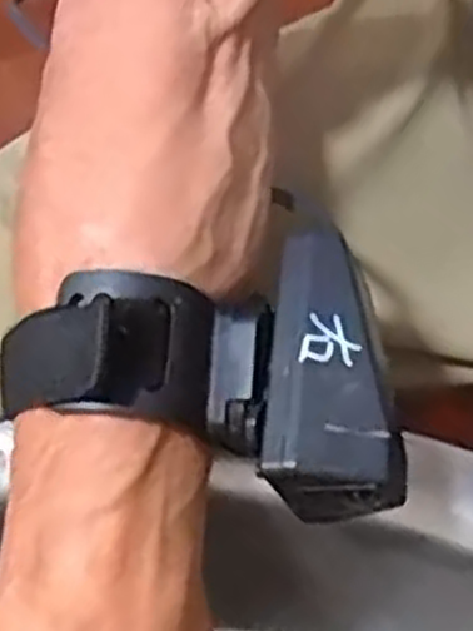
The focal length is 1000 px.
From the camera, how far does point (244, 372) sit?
0.824 ft

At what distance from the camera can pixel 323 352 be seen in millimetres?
249

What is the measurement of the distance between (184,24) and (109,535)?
0.134 m

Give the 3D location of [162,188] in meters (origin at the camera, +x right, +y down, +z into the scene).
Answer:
(-0.019, -0.032, 0.253)

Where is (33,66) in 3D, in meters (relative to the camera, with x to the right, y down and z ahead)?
(-0.200, -0.245, 0.962)

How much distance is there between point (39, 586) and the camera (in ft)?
0.737

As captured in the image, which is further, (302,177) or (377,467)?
(302,177)

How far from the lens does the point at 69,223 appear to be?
25.1 cm

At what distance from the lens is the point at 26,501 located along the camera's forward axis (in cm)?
23.4

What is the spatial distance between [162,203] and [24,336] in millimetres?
48

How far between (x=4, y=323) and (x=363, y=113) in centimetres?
14.7

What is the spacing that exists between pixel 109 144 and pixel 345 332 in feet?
0.251

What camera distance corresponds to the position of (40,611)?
0.222m

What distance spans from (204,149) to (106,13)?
0.045m

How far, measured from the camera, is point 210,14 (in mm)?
268

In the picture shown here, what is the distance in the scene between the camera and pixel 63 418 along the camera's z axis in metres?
0.236

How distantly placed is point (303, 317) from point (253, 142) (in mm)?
55

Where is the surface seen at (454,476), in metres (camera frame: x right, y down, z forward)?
(0.059, 0.044, 0.283)

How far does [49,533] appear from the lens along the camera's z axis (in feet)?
0.754
